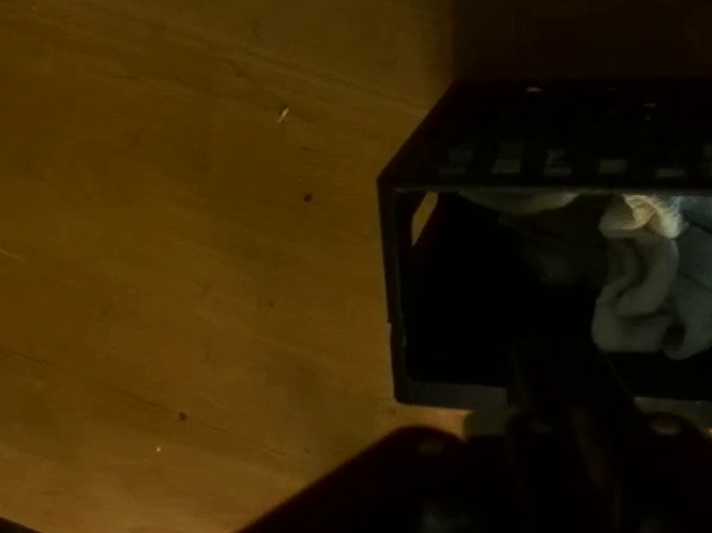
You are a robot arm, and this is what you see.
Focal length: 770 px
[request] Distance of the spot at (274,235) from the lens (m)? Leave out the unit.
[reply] 0.402
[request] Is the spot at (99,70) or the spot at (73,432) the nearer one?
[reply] spot at (99,70)
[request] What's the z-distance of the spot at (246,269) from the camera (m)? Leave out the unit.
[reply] 0.417
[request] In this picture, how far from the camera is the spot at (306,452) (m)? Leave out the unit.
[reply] 0.460
